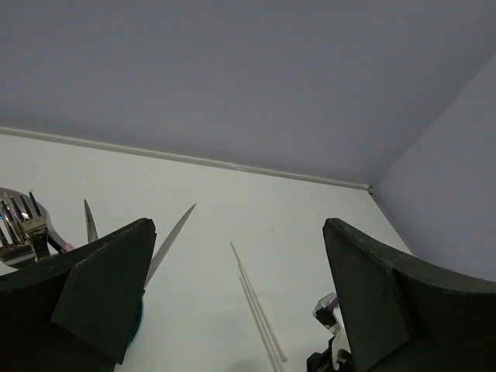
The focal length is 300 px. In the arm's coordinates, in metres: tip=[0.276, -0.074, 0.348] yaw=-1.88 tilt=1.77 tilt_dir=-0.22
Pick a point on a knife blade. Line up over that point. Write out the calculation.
Knife blade: pixel (164, 248)
Going straight down, the gripper lands: below the image
Error right in the image ≈ -0.019 m
Error up in the image ≈ 0.135 m
Image right, in the arm's axes = (cos(yaw), sin(yaw)) = (cos(-1.88), sin(-1.88)) = (-0.304, -0.953)
Image up, in the arm's axes = (-sin(yaw), cos(yaw)) = (0.953, -0.304)
Move = error right × image right + error up × image up = -0.019 × (-0.304, -0.953) + 0.135 × (0.953, -0.304) = (0.134, -0.023) m
New position = tip + move = (0.276, -0.074) + (0.134, -0.023) = (0.410, -0.097) m
Distance to move = √(0.134² + (-0.023)²) = 0.136 m
Lined up already (within 0.02 m)? 0.136 ≥ 0.02, so no
